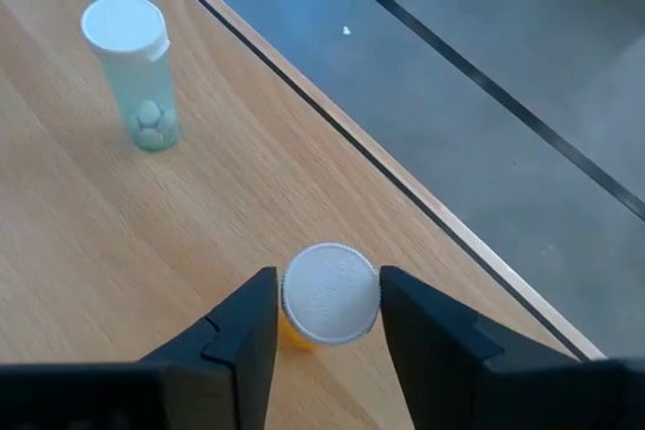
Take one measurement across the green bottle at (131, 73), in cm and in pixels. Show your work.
Physical size ≈ 2.5 cm
Opposite edges: (109, 84), (167, 57)
Size in pixels = √((167 - 109)² + (84 - 57)²) = 64 px
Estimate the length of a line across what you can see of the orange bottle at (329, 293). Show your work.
Physical size ≈ 2.6 cm
Opposite edges: (329, 243), (329, 344)
Size in pixels = 344 - 243 = 101 px
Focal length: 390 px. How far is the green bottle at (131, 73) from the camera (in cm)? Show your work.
Depth = focal length × physical size / size in pixels = 390 × 2.5 / 64 = 15.2 cm
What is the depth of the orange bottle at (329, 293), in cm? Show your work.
Depth = focal length × physical size / size in pixels = 390 × 2.6 / 101 = 10.0 cm
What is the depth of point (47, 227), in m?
0.16
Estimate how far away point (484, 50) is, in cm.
167.6
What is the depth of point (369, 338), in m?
0.16
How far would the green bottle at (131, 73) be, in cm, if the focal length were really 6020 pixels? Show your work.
Depth = focal length × physical size / size in pixels = 6020 × 2.5 / 64 = 235.2 cm
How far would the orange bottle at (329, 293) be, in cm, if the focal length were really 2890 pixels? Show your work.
Depth = focal length × physical size / size in pixels = 2890 × 2.6 / 101 = 74.4 cm
